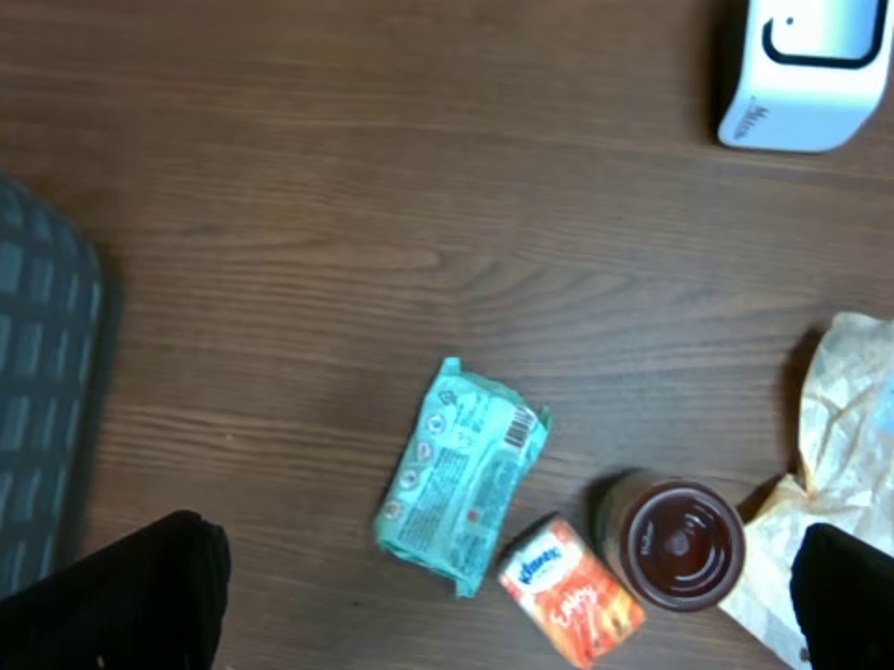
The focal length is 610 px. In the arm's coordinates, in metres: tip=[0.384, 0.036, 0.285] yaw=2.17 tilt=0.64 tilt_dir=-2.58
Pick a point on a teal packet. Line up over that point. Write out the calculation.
Teal packet: at (479, 436)
Spot straight below the gripper: (486, 475)
Offset right in the picture ≈ -0.005 m
Offset up in the picture ≈ 0.023 m
Picture right, in the arm's axes = (cos(yaw), sin(yaw)) = (cos(2.17), sin(2.17)) = (-0.564, 0.826)
Picture up, in the arm's axes = (-sin(yaw), cos(yaw)) = (-0.826, -0.564)
Move = offset right · picture right + offset up · picture up = -0.005 · (-0.564, 0.826) + 0.023 · (-0.826, -0.564) = (-0.016, -0.017) m
Goal = tip + move = (0.384, 0.036) + (-0.016, -0.017) = (0.368, 0.019) m
Length of the move = √((-0.016)² + (-0.017)²) = 0.023 m
Lined up before the move (within 0.02 m)? 0.023 ≥ 0.02, so no
